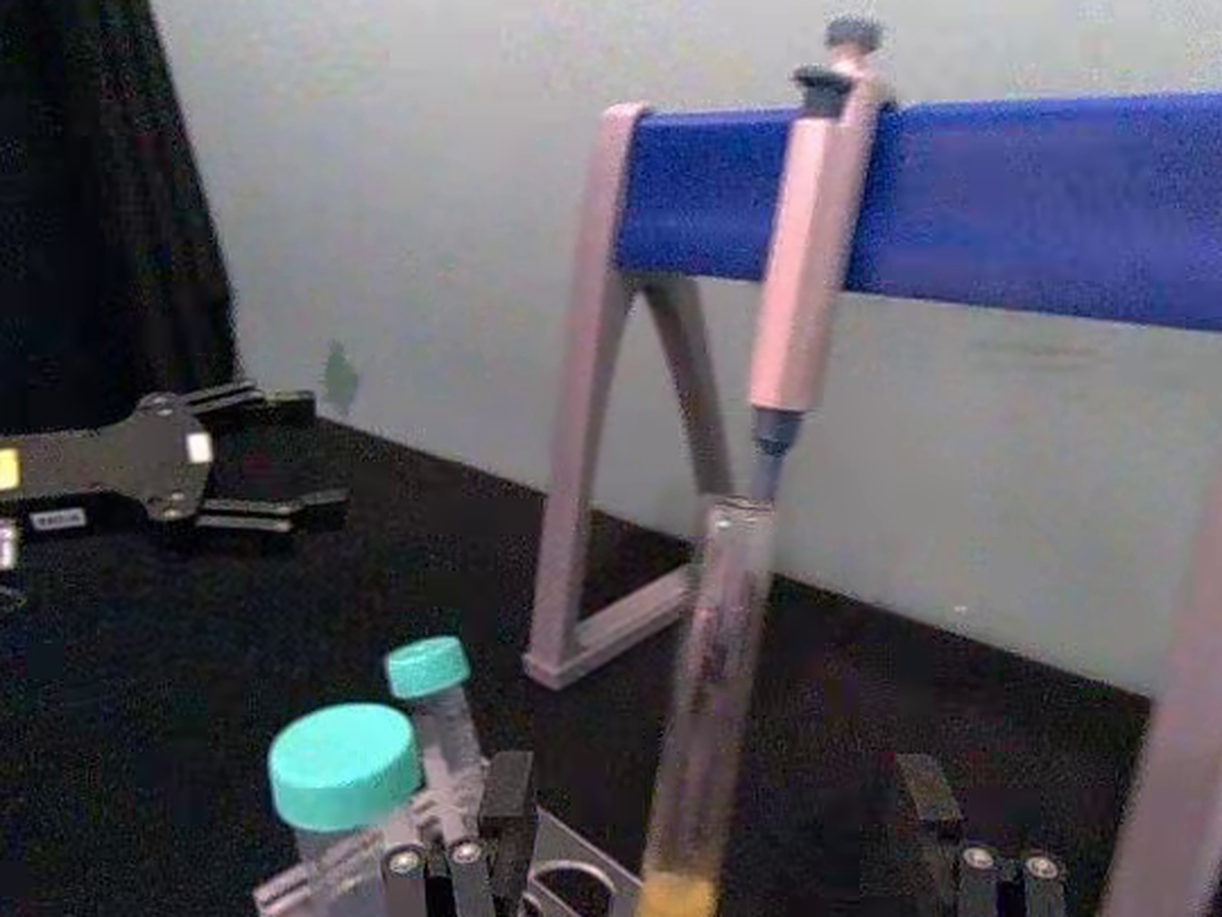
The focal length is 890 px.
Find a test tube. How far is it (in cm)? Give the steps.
Pixel: (691, 804)
Edges: (666, 729), (740, 741)
Size in the image = √((740 − 666)² + (741 − 729)²) = 75 px
Physical size ≈ 1.7 cm
Distance from the camera = focal length × physical size ÷ size in the image = 890 × 1.7 ÷ 75 = 20.2 cm
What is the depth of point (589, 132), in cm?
56.2
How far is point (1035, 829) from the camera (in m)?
0.352
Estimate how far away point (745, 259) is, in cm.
36.5
